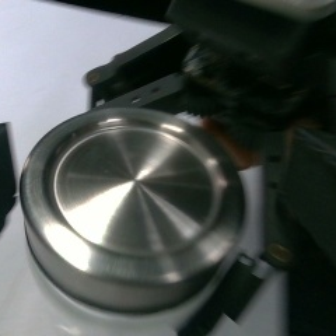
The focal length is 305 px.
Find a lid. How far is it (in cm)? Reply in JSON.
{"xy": [132, 203], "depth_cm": 9.9}
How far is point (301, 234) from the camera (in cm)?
10.8
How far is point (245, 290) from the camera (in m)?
0.108
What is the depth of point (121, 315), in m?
0.097
